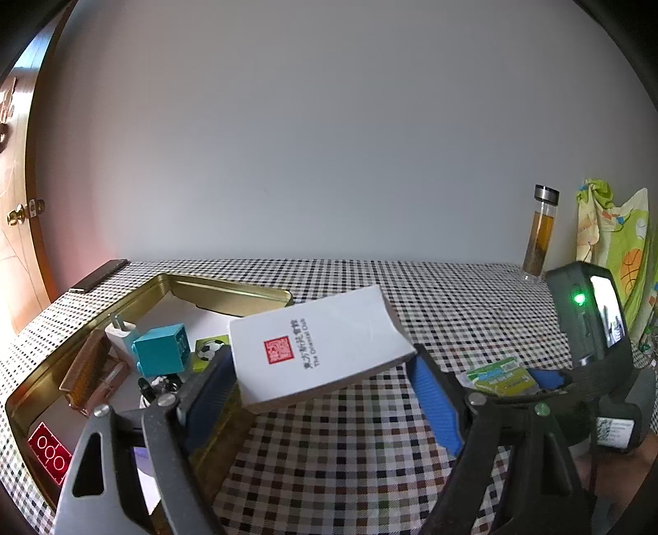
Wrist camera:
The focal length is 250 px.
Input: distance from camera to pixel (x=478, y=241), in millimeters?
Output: 480 mm
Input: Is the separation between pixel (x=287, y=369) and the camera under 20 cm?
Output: yes
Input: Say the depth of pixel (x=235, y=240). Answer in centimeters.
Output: 48.7 cm
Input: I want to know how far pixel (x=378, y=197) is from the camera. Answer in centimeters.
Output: 45.0 cm
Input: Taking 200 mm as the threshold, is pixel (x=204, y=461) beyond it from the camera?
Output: no
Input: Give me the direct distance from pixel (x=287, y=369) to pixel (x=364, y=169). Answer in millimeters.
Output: 422 mm
